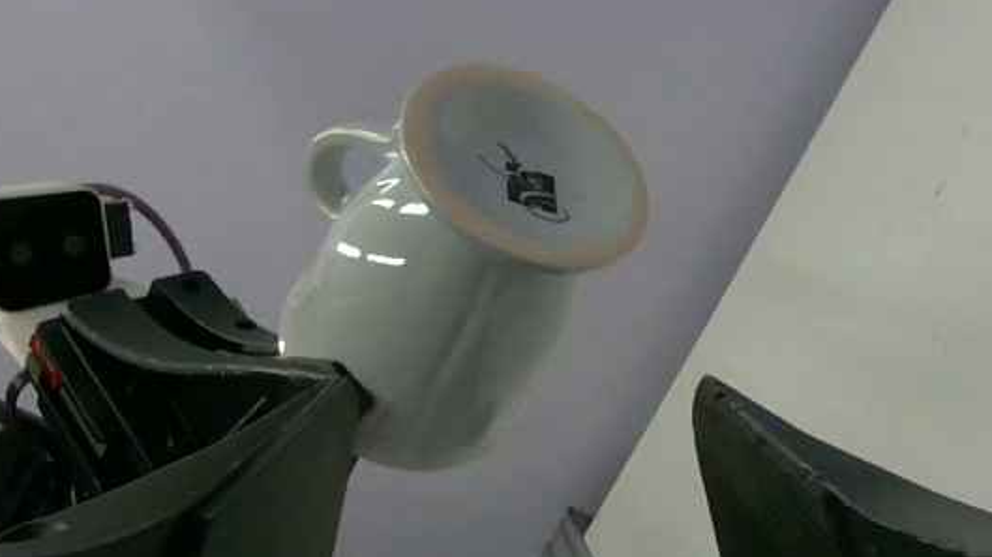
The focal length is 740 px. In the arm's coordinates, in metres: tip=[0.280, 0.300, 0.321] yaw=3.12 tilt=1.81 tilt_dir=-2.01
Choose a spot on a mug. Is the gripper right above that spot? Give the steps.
Mug: pixel (439, 282)
Spot straight below the gripper: below the image
Error right in the image: about -0.004 m
Error up in the image: about 0.034 m
Image right, in the arm's axes = (cos(yaw), sin(yaw)) = (cos(3.12), sin(3.12)) = (-1.000, 0.022)
Image up, in the arm's axes = (-sin(yaw), cos(yaw)) = (-0.022, -1.000)
Move = error right * image right + error up * image up = -0.004 * (-1.000, 0.022) + 0.034 * (-0.022, -1.000) = (0.003, -0.034) m
New position = tip + move = (0.280, 0.300) + (0.003, -0.034) = (0.283, 0.266) m
Distance to move = sqrt(0.003^2 + (-0.034)^2) = 0.034 m
Lined up (within 0.02 m)? 0.034 >= 0.02, so no
